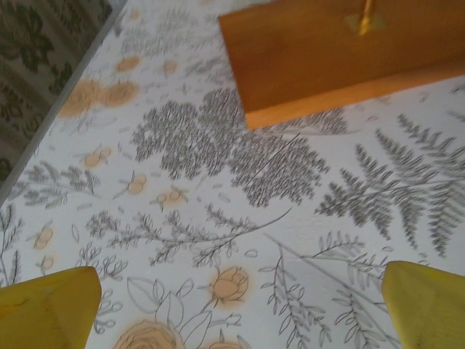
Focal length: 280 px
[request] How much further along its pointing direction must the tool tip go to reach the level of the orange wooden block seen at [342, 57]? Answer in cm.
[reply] Around 14.2 centimetres
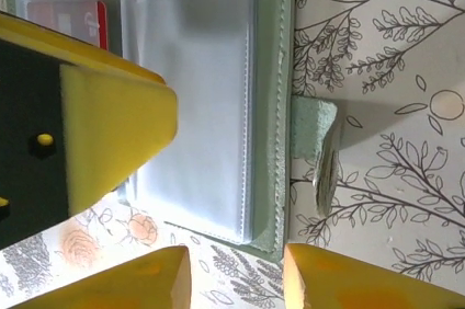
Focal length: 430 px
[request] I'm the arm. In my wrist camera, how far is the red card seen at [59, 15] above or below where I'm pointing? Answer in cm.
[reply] 2.6 centimetres up
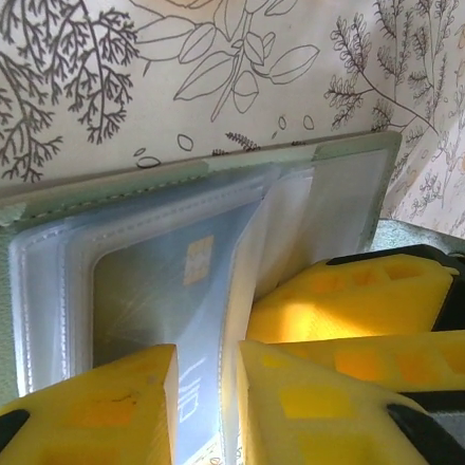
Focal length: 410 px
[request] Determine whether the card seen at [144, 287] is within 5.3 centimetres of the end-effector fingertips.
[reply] Yes
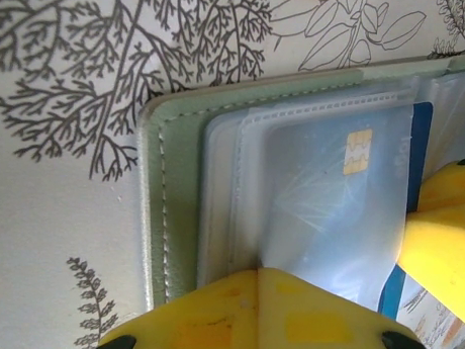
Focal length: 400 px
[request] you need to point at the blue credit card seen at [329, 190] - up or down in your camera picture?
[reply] Up
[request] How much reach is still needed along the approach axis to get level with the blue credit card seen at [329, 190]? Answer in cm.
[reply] Around 1.3 centimetres
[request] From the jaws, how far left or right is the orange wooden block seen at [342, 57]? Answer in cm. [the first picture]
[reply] 7.2 centimetres to the right
